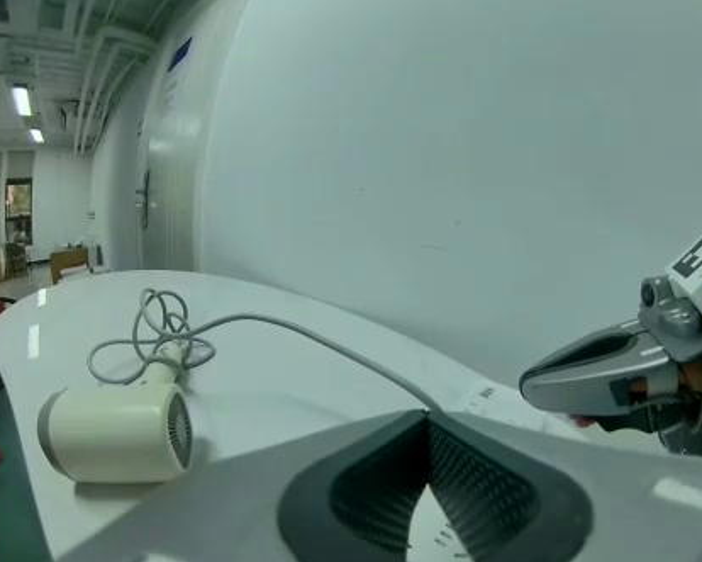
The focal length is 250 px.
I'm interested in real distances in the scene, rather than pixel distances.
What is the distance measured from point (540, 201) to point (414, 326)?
304 millimetres

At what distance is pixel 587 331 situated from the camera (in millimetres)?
278

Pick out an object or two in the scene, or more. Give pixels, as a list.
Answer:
- hair dryer (116,435)

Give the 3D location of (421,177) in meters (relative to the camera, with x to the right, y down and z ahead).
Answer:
(0.114, -0.179, 0.410)

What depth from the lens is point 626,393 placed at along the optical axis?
8.4 cm

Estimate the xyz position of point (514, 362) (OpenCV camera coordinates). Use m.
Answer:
(0.265, 0.140, 0.355)

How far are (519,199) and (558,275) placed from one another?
13.4cm

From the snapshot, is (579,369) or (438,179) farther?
(438,179)

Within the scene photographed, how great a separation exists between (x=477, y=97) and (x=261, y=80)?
23.82 inches

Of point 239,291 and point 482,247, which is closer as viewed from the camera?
point 482,247

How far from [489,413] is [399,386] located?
117mm

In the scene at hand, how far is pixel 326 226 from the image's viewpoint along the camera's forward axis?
0.546m

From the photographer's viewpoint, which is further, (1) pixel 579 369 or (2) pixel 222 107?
(2) pixel 222 107

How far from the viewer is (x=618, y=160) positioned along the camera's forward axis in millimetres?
219

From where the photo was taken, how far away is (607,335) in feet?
0.428

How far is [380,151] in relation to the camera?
1.473 ft

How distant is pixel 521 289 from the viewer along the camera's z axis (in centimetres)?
33.6

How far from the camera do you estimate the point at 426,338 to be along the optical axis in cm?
44.4
